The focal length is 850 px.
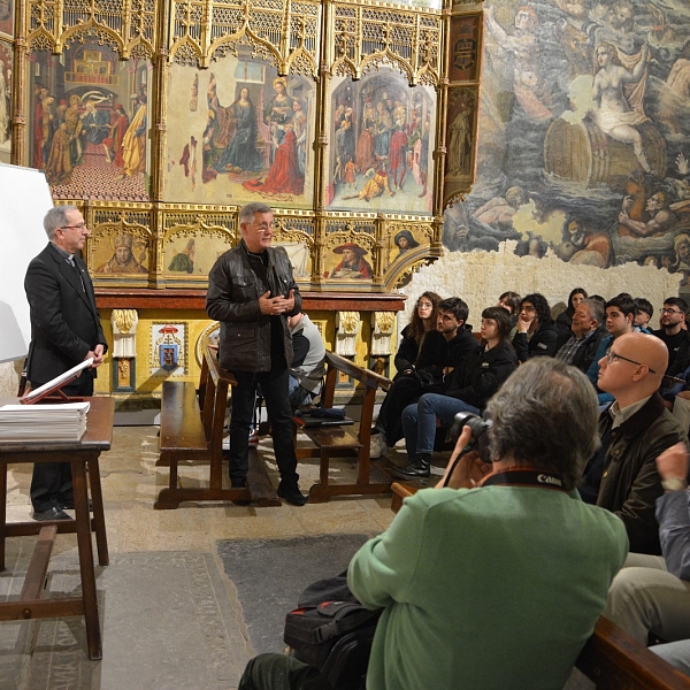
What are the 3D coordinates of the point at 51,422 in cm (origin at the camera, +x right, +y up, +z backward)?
(-115, -30, -333)

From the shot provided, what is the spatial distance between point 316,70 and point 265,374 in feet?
13.4

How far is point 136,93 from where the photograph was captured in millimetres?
8117

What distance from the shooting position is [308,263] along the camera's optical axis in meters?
8.74

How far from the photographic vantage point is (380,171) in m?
8.79

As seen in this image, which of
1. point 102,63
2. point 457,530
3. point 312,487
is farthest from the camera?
point 102,63

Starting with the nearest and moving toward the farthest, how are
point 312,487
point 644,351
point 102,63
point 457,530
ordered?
point 457,530, point 644,351, point 312,487, point 102,63

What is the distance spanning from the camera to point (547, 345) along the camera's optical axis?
797 cm

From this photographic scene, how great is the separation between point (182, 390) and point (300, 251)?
82.7 inches

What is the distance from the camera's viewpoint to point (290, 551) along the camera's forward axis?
478 centimetres

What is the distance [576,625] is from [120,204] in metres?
7.07

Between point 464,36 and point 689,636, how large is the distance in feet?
24.4

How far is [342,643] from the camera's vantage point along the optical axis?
2096 millimetres

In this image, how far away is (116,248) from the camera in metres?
8.22

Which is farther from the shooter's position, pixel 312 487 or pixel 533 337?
pixel 533 337

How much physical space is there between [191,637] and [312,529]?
5.34ft

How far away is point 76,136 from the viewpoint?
7977mm

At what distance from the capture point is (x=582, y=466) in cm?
195

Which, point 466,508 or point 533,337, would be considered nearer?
point 466,508

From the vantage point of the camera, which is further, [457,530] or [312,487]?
[312,487]

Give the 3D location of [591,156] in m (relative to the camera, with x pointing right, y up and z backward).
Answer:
(2.92, 2.22, -10.05)

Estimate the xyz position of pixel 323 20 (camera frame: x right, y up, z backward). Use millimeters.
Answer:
(-213, 3252, -8500)

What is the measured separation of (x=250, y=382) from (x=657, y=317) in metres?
6.90
